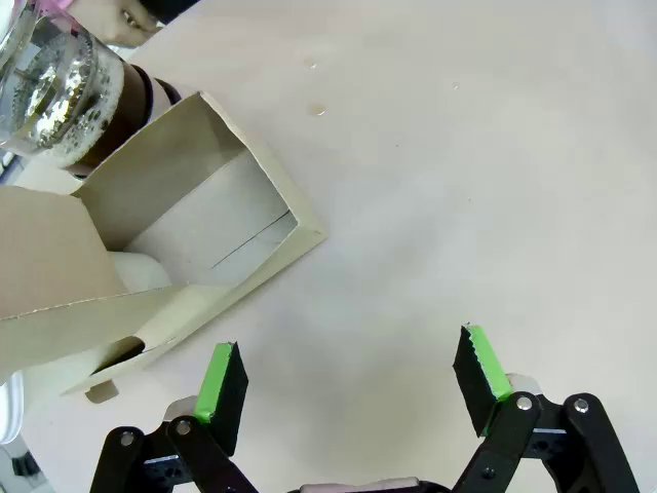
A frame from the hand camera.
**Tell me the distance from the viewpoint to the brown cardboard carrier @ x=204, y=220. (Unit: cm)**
About 25.5 cm.

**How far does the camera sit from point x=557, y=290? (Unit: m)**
About 0.218 m.

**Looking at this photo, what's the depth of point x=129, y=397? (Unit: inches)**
About 10.1 in.

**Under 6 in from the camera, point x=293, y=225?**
No.

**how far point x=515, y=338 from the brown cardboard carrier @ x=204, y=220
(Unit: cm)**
About 22.9 cm.

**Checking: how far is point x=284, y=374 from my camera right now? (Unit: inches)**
About 9.5 in.

